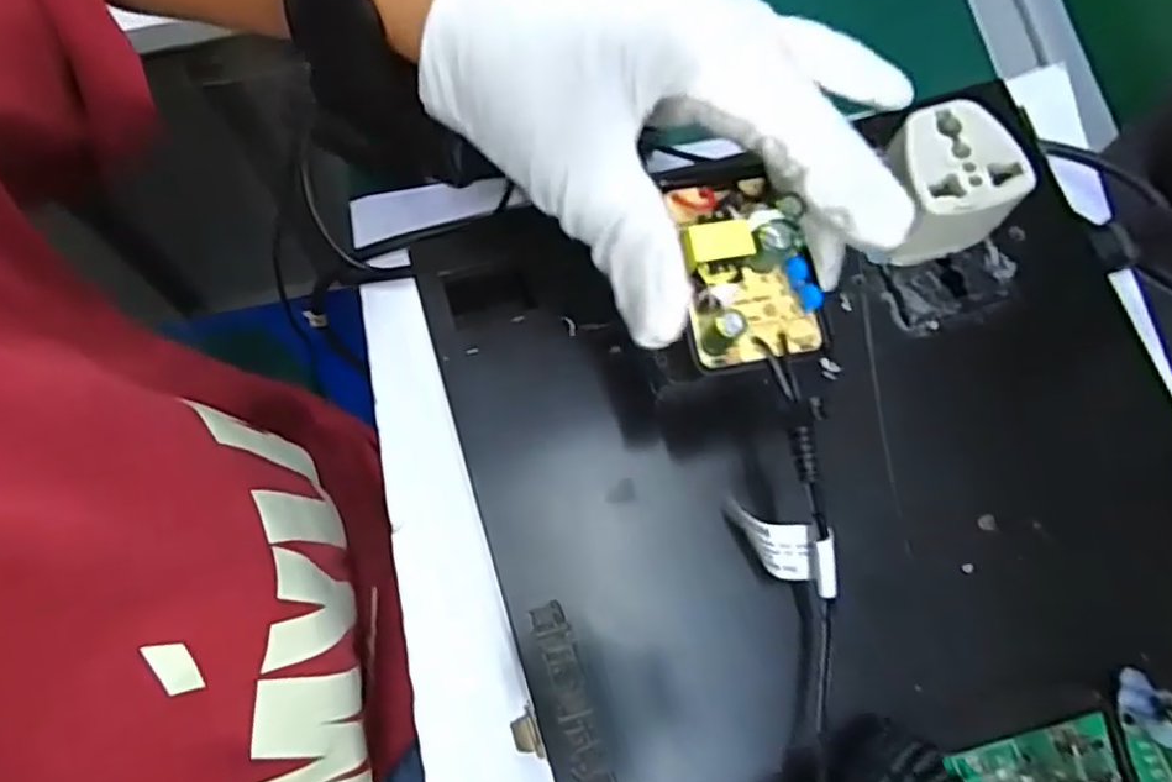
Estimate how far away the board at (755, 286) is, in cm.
20.9
